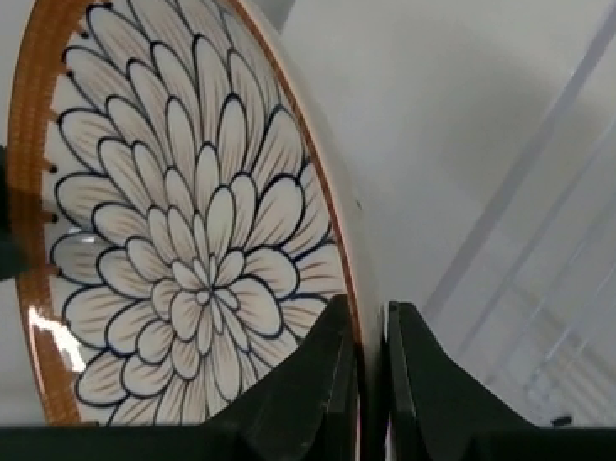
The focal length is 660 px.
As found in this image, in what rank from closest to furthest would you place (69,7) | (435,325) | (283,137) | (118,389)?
(283,137) → (69,7) → (118,389) → (435,325)

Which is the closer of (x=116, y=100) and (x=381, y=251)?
(x=116, y=100)

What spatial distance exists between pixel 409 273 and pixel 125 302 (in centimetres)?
24.9

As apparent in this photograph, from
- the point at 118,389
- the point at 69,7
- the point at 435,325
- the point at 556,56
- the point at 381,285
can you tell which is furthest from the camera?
the point at 381,285

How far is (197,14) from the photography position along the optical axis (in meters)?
0.181

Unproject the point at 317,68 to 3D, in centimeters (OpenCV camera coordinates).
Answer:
(0.8, -13.7, 56.0)

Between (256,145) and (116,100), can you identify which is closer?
(256,145)

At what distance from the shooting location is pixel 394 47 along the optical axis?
1.593ft

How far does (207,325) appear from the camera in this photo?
0.669 feet

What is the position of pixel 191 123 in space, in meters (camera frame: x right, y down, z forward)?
(-0.034, -0.031, 0.197)

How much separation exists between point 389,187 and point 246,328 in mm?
298

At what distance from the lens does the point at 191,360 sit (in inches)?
8.28

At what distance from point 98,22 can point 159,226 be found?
0.065 m

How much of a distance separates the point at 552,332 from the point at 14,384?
74.1 cm

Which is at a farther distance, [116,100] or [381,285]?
[381,285]

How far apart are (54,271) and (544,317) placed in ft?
0.820

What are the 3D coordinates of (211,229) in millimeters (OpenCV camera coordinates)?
(-28, 0, 199)

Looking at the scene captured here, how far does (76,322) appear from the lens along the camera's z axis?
0.825 feet

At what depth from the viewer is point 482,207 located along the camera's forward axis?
39.8 centimetres

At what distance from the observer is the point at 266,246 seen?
18.0cm

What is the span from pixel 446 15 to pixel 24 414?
76.7 cm

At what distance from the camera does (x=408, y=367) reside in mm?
100

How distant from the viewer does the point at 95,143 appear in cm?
23.4
